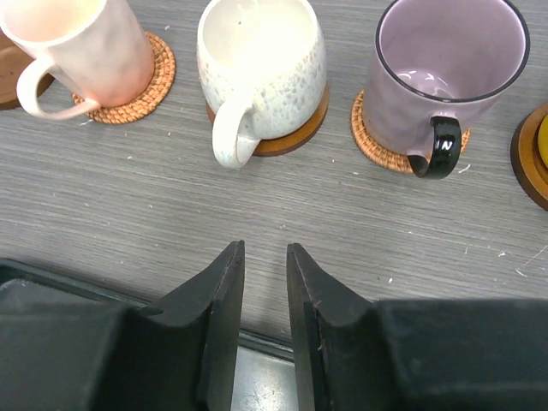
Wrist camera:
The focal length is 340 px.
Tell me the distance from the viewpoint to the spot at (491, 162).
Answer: 27.3 cm
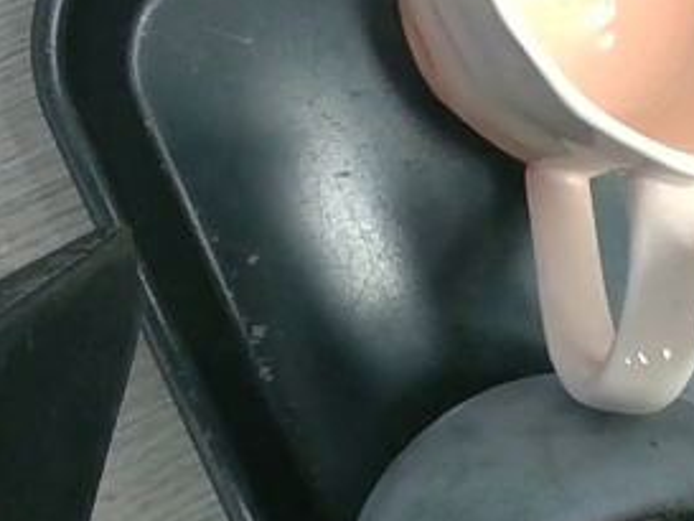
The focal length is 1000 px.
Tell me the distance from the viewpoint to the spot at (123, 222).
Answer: 19.8 cm
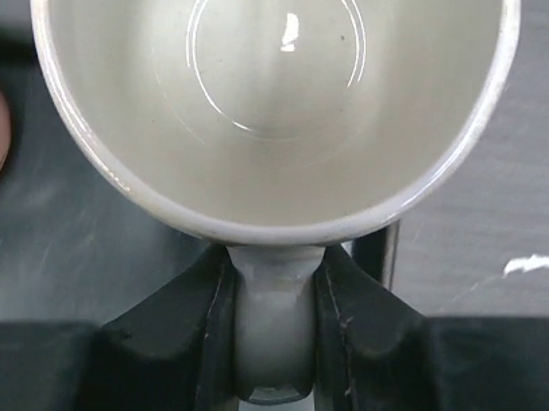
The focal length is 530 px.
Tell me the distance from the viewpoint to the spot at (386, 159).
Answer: 10.8 cm
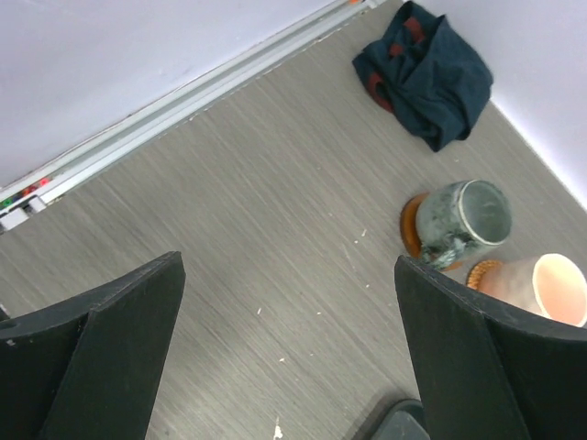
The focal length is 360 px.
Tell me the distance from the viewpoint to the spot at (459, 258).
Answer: 40.7 cm
